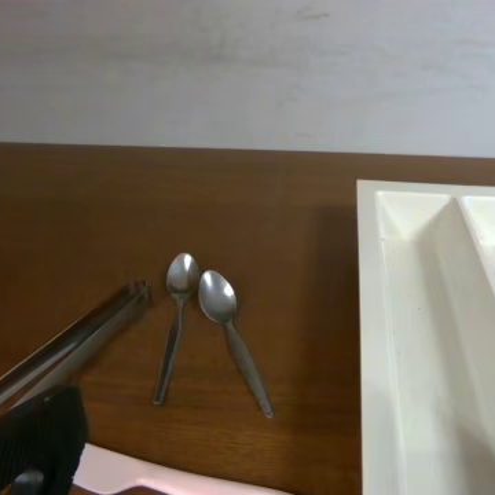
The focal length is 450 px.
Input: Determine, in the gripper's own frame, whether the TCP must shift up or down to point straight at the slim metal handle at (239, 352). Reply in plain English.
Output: In the end effector's frame, pointing straight at the slim metal handle at (239, 352) requires the gripper to move down.
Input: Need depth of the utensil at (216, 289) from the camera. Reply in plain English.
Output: Close to 347 millimetres.
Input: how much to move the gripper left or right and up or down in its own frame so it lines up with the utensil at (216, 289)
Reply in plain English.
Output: To line the gripper up with the utensil at (216, 289) in its own frame, it should move 64 millimetres to the left and 109 millimetres down.
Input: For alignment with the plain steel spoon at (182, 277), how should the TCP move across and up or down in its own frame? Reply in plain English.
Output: It's 98 millimetres to the left and 115 millimetres down in the gripper's frame.
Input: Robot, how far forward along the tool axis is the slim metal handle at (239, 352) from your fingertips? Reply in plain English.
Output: 185 millimetres ahead.
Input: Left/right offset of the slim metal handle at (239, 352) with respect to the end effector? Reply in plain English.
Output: My estimate is 42 millimetres to the left.
